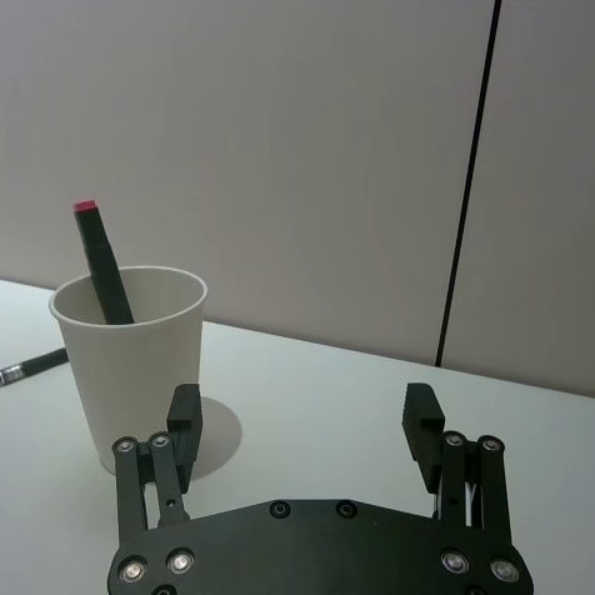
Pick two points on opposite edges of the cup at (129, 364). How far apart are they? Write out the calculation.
Real size ≈ 7.2 cm
Opposite edges: (75, 382), (200, 341)
Size in pixels = √((200 − 75)² + (382 − 341)²) = 132 px
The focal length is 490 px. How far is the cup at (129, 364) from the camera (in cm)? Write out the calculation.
Distance from the camera = focal length × real size ÷ size in pixels = 490 × 7.2 ÷ 132 = 26.7 cm
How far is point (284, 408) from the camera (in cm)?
37.1
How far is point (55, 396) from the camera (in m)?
0.379
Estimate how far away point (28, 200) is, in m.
0.536
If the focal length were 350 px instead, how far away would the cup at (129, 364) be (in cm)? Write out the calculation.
Distance from the camera = focal length × real size ÷ size in pixels = 350 × 7.2 ÷ 132 = 19.1 cm
